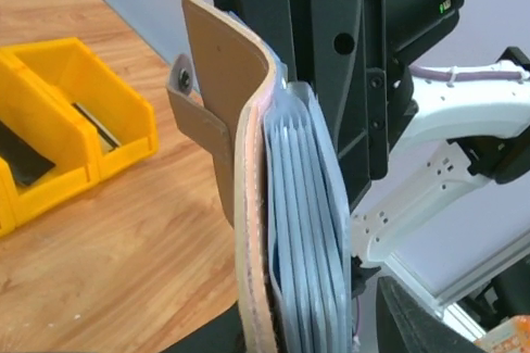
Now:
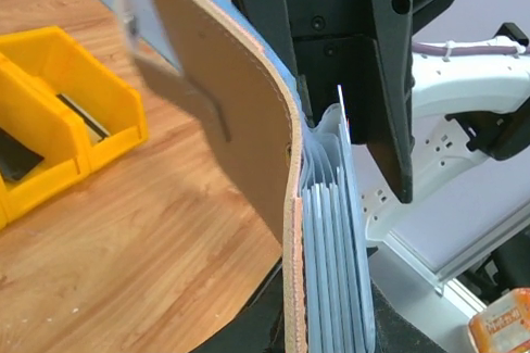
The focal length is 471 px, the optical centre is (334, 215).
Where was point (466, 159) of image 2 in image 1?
[467, 182]
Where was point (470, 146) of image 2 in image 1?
[472, 170]
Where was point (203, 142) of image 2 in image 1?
[210, 158]
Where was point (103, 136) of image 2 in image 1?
[114, 146]
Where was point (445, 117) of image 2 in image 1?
[447, 141]
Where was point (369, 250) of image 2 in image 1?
[372, 269]
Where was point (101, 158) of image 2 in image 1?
[111, 167]
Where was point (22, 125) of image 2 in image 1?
[36, 131]
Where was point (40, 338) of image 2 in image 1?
[41, 343]
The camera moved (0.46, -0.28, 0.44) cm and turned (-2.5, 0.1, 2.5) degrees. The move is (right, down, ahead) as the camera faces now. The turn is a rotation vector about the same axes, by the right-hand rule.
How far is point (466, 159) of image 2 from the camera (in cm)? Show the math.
Match in image 1: (467, 182)
Lens distortion: small
With the camera's turn undone = (467, 182) rotated by (2.5, -0.1, -2.5) degrees = (465, 156)
Shift in y = 156 - 159 = -3 px, too small to triangulate
Depth by eye ≈ 53.2 cm
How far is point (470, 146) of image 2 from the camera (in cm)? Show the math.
Match in image 1: (472, 170)
Lens distortion: small
With the camera's turn undone = (472, 170) rotated by (2.5, -0.1, -2.5) degrees = (469, 143)
Shift in y = 143 - 146 = -3 px, too small to triangulate
Depth by eye ≈ 52.2 cm
